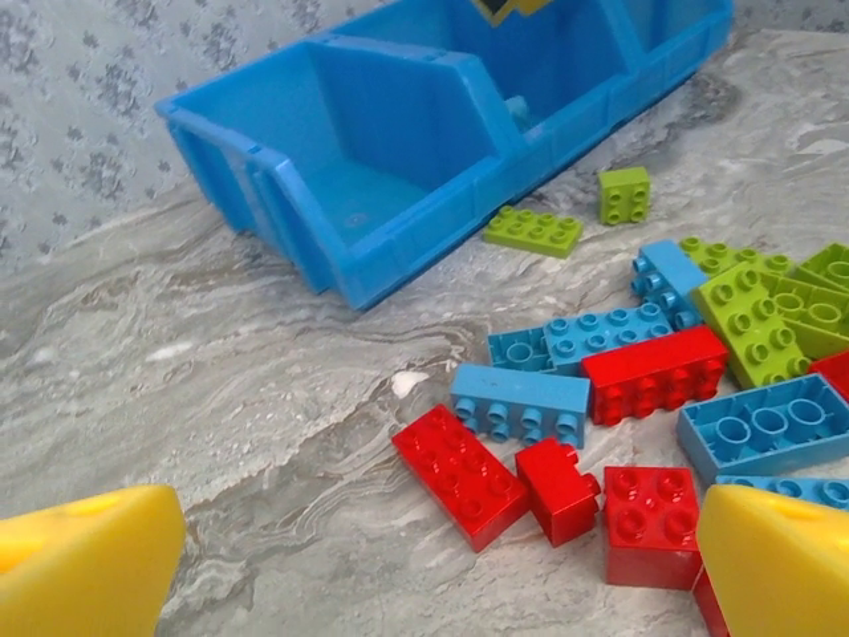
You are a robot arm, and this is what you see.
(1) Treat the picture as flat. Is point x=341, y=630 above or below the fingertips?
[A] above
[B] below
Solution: [B]
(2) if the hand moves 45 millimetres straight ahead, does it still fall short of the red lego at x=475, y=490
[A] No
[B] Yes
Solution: [B]
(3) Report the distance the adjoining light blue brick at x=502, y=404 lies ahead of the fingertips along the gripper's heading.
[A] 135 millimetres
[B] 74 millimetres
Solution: [A]
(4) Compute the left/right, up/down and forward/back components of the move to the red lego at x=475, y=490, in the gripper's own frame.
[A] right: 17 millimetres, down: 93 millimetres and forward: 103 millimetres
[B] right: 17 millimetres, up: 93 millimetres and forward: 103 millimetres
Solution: [A]
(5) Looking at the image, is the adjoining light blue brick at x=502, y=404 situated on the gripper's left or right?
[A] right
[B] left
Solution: [A]
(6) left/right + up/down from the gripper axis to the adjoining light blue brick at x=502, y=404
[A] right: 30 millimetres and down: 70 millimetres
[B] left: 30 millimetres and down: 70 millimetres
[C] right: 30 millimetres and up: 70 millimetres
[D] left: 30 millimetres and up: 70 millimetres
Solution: [A]
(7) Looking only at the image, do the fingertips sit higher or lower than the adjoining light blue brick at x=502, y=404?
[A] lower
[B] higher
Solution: [A]
